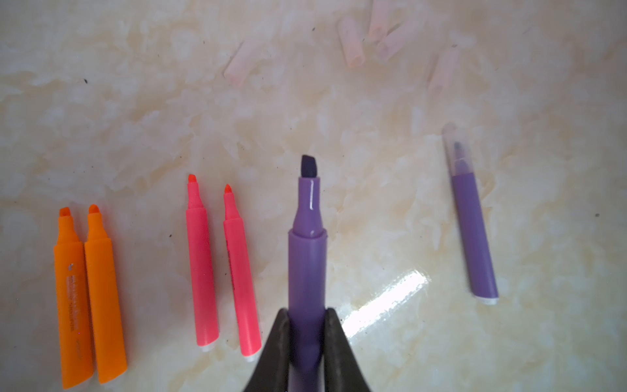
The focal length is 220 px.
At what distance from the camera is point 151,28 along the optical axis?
0.194 metres

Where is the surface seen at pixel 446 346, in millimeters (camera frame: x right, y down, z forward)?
(115, 114, 178)

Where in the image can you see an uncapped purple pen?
(307,258)

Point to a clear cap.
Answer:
[456, 149]

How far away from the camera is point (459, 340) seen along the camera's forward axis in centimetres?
17.9

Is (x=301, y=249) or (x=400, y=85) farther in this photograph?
(x=400, y=85)

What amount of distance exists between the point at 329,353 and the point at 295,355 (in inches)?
0.43

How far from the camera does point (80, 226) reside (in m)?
0.175

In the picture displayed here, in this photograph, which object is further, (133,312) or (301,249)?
(133,312)

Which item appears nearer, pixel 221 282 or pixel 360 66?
pixel 221 282

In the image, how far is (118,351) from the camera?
16.0cm

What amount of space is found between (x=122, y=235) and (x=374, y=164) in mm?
213

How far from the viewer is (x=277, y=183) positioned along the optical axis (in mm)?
185

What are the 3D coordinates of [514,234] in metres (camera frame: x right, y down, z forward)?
(0.180, 0.031, 0.189)

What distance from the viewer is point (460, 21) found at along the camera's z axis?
8.08 inches

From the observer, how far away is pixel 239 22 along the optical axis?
0.197 m

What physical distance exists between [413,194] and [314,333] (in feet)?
0.487

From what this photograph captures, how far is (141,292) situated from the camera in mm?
173

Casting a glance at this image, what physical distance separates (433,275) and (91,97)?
319 millimetres
